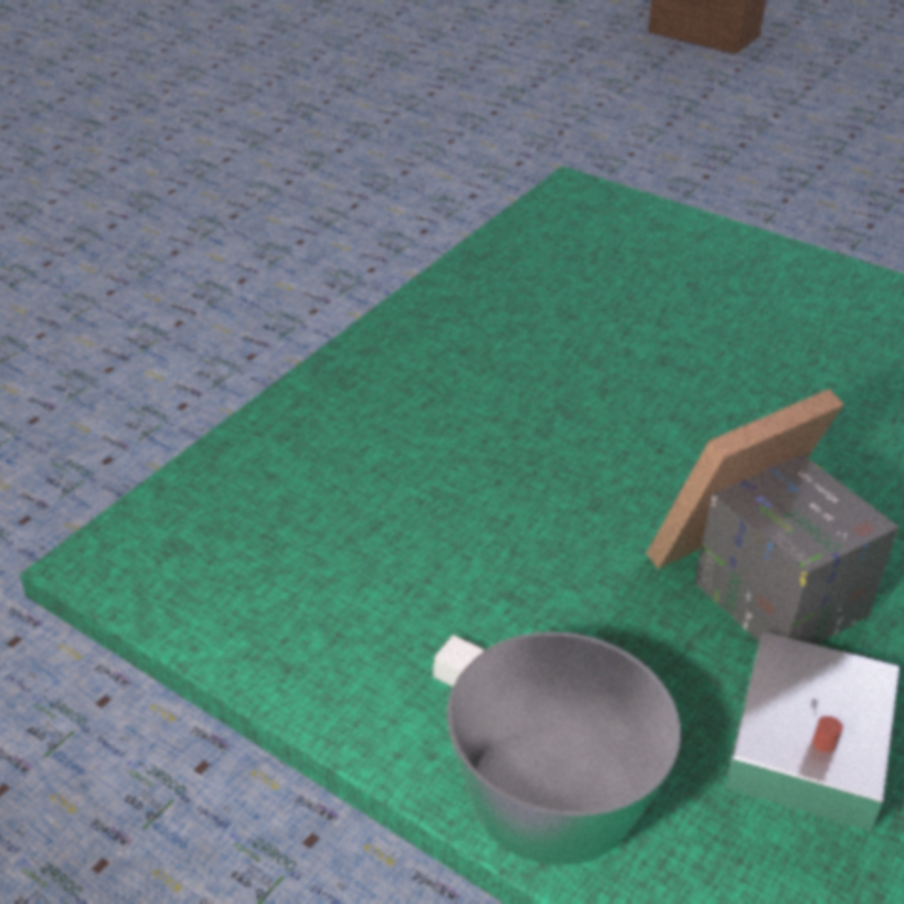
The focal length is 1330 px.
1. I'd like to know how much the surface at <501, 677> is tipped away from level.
78°.
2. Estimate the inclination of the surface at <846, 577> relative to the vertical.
0°.
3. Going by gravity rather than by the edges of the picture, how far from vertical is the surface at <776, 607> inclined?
0°.
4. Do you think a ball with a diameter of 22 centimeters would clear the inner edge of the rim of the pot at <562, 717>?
No.
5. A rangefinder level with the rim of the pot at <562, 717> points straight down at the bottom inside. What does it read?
7 centimeters.
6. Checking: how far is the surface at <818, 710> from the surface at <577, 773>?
16 centimeters.
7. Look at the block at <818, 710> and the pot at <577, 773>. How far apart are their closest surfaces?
5 centimeters.
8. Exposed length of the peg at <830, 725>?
2 centimeters.
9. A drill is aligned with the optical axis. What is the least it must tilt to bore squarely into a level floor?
50°.
